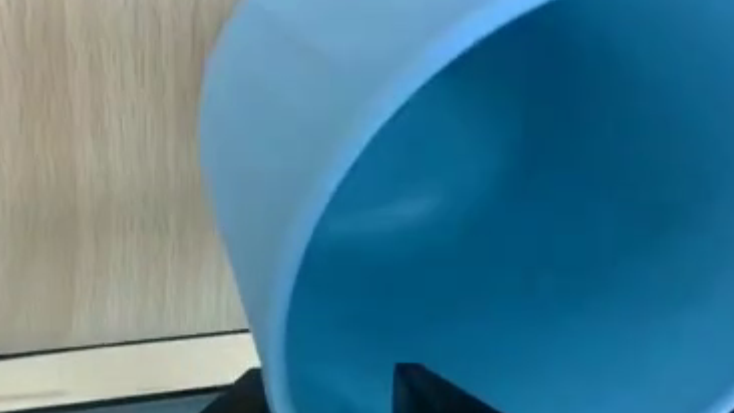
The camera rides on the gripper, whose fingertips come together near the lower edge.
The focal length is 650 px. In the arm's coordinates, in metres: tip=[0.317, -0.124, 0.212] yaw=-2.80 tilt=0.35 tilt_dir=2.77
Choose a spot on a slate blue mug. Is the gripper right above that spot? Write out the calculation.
Slate blue mug: pixel (542, 127)
Where the gripper would land: (331, 393)
Offset right in the image: about 0.069 m
Offset up in the image: about 0.023 m
Image right, in the arm's axes = (cos(yaw), sin(yaw)) = (cos(-2.80), sin(-2.80)) = (-0.942, -0.335)
Image up, in the arm's axes = (-sin(yaw), cos(yaw)) = (0.335, -0.942)
Move = offset right * image right + offset up * image up = 0.069 * (-0.942, -0.335) + 0.023 * (0.335, -0.942) = (-0.057, -0.045) m
New position = tip + move = (0.317, -0.124) + (-0.057, -0.045) = (0.260, -0.169) m
Distance to move = sqrt((-0.057)^2 + (-0.045)^2) = 0.073 m
Lined up (within 0.02 m)? 0.073 >= 0.02, so no
